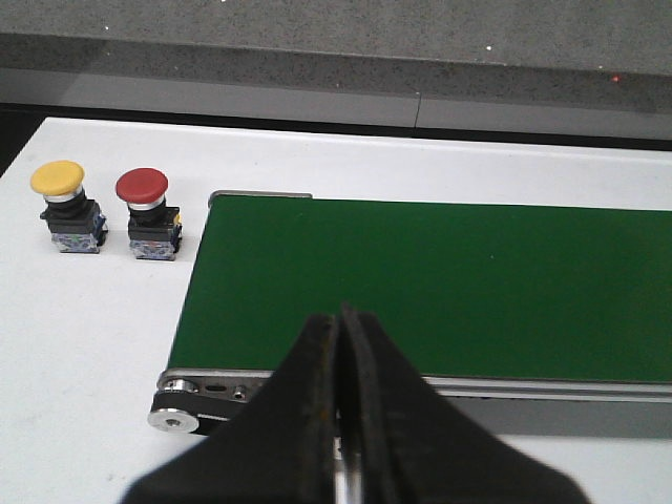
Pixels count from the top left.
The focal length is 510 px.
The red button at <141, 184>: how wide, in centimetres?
3.8 cm
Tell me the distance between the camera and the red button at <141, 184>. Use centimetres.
40.0 cm
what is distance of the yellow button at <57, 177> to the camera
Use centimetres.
40.0 cm
